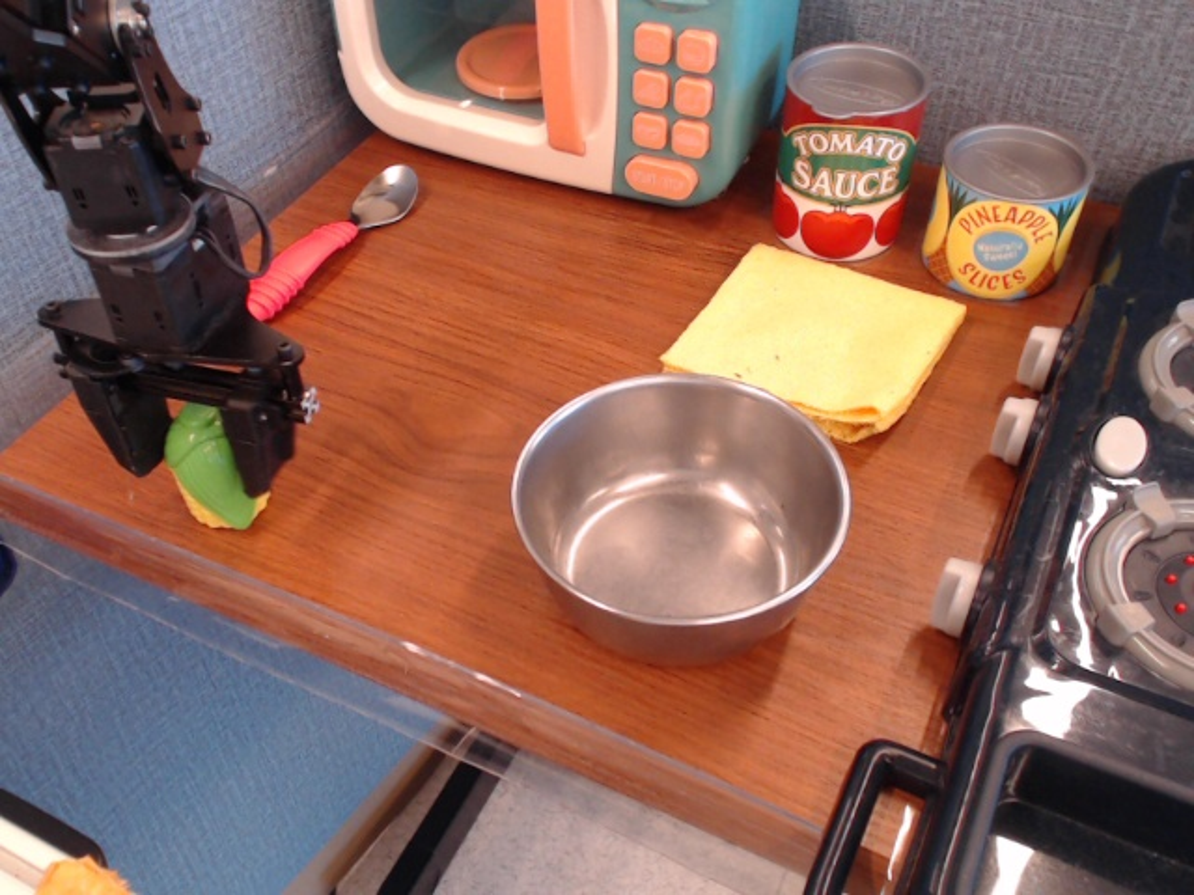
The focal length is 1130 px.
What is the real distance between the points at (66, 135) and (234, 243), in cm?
7.5
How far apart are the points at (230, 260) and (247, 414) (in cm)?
5.7
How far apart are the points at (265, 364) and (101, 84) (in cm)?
10.2
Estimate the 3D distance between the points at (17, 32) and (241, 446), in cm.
16.5
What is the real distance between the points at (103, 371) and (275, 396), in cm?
6.7
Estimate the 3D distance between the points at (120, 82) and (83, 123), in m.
0.031
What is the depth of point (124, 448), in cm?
42.8
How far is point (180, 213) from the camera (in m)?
0.370
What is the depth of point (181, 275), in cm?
37.8
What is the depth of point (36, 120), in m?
0.350
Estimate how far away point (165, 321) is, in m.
0.379
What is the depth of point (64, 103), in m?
0.355
